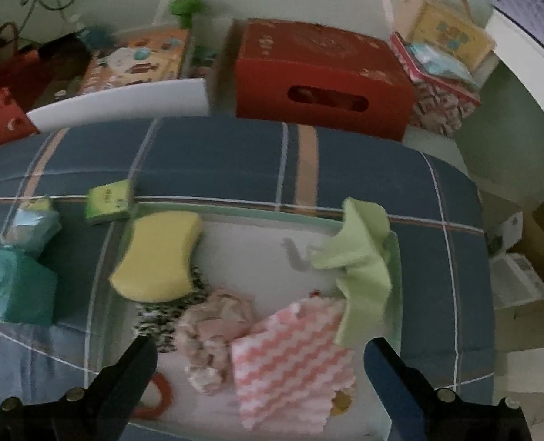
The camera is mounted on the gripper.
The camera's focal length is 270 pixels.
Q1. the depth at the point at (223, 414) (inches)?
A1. 8.3 inches.

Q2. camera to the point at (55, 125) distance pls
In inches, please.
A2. 15.6 inches.

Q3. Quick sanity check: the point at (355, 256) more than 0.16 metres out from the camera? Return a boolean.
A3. True

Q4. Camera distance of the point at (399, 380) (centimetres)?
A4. 7.1 centimetres.

